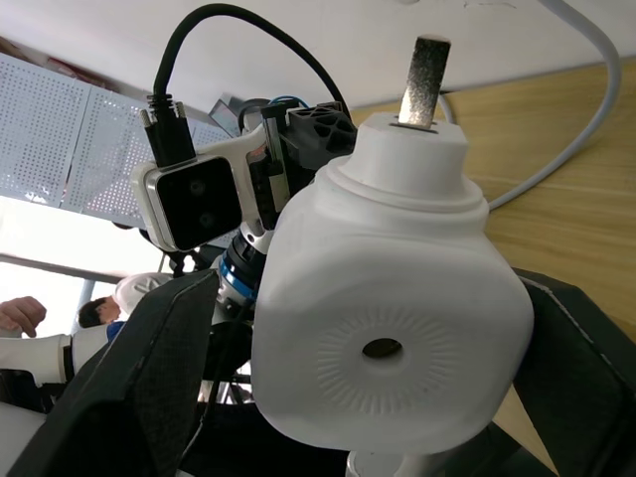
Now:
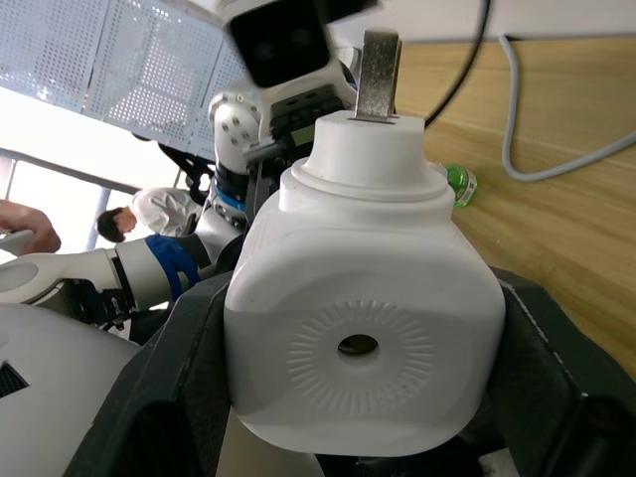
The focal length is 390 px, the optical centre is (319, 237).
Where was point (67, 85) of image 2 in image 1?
[45, 183]
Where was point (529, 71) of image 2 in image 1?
[462, 116]
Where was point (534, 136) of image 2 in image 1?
[475, 173]
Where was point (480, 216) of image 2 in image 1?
hidden
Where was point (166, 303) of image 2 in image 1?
hidden
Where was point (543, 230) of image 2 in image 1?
hidden
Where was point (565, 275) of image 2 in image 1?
hidden
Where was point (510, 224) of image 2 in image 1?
hidden
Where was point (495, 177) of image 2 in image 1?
hidden
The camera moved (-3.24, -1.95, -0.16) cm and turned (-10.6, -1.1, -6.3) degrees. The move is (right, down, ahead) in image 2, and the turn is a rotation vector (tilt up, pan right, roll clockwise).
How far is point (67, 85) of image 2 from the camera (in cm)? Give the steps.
In image 1: (45, 183)
Lens distortion: too large to triangulate
Depth ≈ 107.4 cm
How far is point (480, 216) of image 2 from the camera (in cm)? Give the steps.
In image 1: hidden, so can't triangulate
Depth ≈ 40.6 cm
